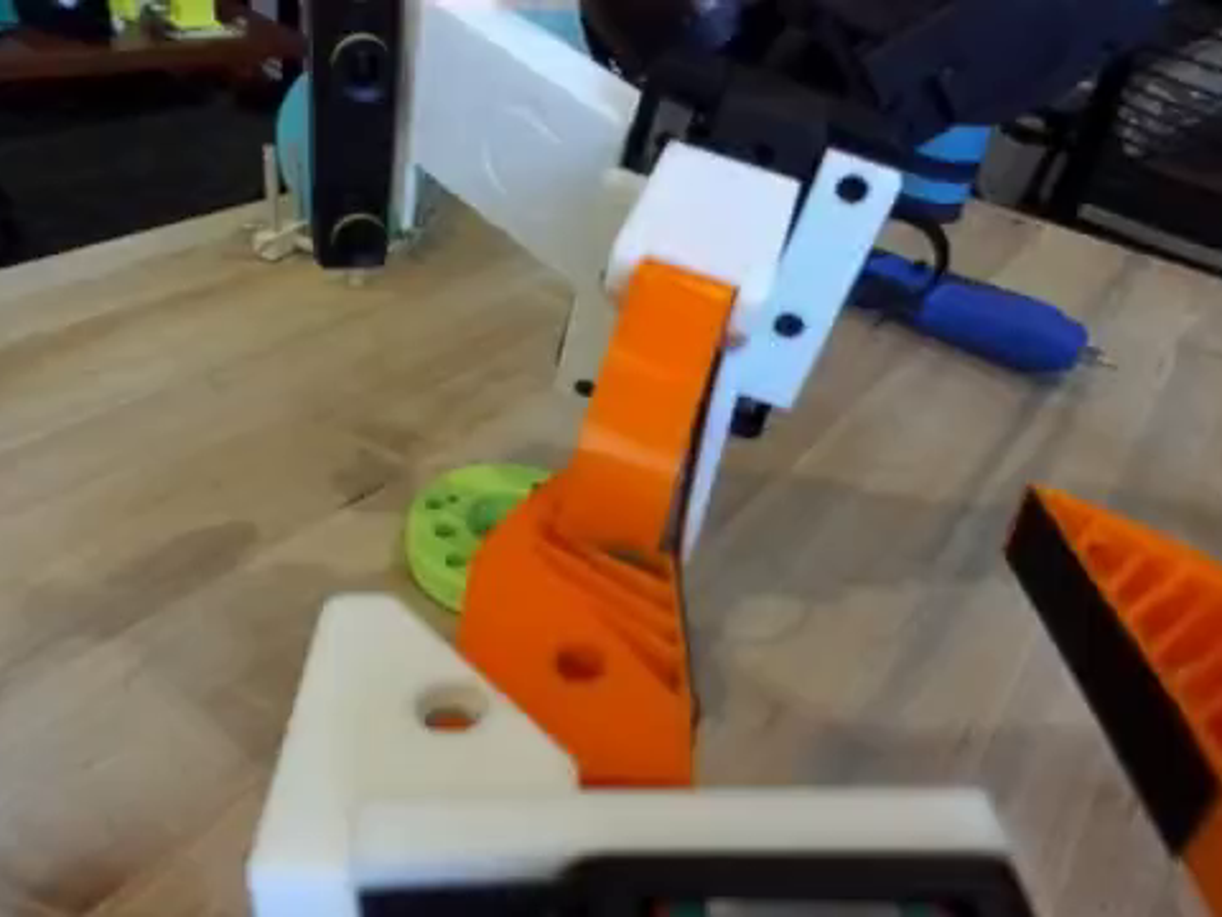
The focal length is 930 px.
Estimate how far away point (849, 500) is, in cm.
49.4
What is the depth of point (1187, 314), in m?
0.760
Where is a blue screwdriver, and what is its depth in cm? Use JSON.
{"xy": [986, 319], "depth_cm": 62.9}
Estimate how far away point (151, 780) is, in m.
0.315
